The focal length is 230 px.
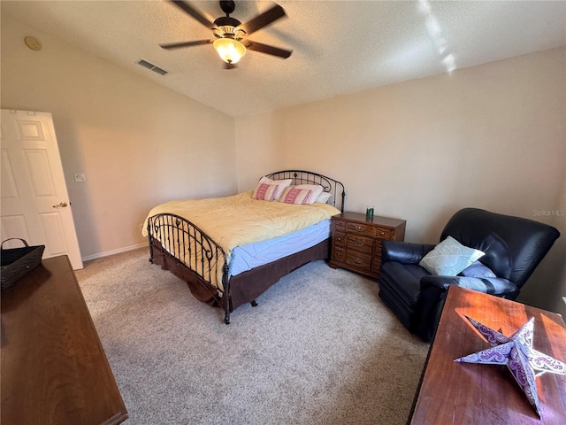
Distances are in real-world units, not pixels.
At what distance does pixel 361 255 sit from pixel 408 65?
224 centimetres

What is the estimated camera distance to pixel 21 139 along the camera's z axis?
2666 millimetres

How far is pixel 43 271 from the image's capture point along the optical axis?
56.2 inches

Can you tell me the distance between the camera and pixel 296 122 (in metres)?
4.02

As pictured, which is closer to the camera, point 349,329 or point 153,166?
point 349,329

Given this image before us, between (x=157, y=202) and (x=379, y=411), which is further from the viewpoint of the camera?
(x=157, y=202)

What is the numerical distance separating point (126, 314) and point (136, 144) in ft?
8.75

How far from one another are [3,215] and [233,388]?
3.30 m

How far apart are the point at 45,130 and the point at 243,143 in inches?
118

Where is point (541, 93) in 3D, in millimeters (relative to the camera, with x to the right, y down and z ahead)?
(2358, -1084, 2107)

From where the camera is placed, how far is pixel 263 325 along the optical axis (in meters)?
2.14

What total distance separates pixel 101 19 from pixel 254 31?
1957 millimetres

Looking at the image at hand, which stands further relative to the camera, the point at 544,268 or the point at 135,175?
the point at 135,175

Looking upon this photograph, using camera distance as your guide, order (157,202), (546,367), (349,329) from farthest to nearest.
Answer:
1. (157,202)
2. (349,329)
3. (546,367)

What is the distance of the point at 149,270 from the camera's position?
10.3 ft

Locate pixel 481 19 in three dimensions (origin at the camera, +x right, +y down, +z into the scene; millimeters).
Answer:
(1558, -1516, 1814)

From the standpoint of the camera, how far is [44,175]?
2.83 metres

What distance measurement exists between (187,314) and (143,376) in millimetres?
655

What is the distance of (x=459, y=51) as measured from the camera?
2225 millimetres

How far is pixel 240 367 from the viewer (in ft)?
5.63

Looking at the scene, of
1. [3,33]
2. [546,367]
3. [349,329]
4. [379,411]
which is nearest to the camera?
[546,367]

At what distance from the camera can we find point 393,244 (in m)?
2.45

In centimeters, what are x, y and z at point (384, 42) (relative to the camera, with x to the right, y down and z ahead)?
(97, -162, 222)
